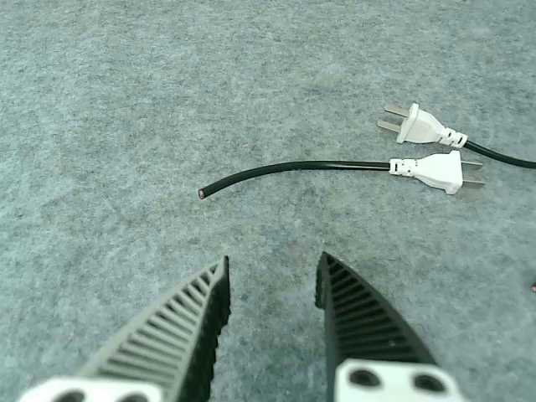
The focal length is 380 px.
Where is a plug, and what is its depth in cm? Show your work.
Location: (440, 171)
Endpoints: (433, 154), (438, 187)
Size in pixels = sqrt((438 - 433)^2 + (187 - 154)^2) = 33 px
True size ≈ 2.0 cm
Distance from the camera = focal length * true size / size in pixels = 380 * 2.0 / 33 = 23.0 cm
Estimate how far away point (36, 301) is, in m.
0.186
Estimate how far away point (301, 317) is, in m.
0.181
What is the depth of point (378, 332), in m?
0.092
